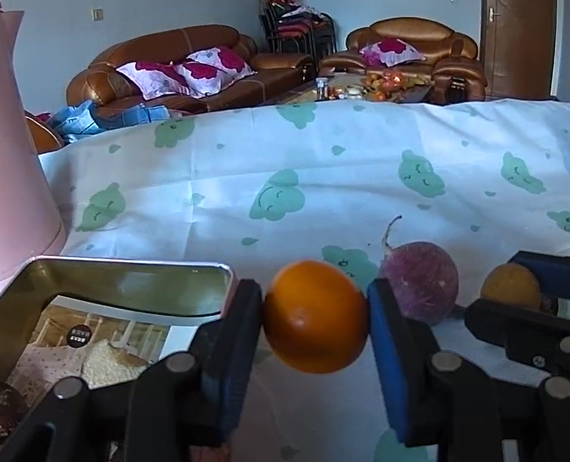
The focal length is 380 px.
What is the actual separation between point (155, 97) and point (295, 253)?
2.118m

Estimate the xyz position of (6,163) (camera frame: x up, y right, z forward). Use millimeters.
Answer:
(46, -222, 239)

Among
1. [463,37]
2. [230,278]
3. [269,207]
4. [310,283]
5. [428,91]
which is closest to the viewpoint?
[310,283]

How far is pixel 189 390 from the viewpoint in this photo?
77mm

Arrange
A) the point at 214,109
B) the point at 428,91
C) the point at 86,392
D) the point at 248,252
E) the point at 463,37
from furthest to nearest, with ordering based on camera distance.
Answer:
1. the point at 463,37
2. the point at 214,109
3. the point at 428,91
4. the point at 248,252
5. the point at 86,392

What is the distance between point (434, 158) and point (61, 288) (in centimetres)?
36.6

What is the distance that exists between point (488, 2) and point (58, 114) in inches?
161.41

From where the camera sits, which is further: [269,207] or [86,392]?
[269,207]

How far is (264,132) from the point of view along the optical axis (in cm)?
38.2

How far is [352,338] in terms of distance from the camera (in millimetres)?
110

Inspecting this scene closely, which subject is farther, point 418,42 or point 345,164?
point 418,42

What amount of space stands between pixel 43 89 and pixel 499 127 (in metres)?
2.648

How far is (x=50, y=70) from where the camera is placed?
2.066 m

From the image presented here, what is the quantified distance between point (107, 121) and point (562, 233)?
1.494 m

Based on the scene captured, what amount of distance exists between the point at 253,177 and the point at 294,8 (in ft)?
13.361

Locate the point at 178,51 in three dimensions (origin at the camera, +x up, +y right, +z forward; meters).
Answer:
(1.393, -0.873, 2.701)

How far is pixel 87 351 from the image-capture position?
0.206 meters

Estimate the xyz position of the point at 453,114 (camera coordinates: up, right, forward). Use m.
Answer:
(0.133, 0.195, 0.396)

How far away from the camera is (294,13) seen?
11.900ft

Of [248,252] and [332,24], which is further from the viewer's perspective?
[332,24]

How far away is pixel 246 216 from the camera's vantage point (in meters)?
0.334

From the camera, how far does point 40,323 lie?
21.9 centimetres

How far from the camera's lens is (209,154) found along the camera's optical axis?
373mm
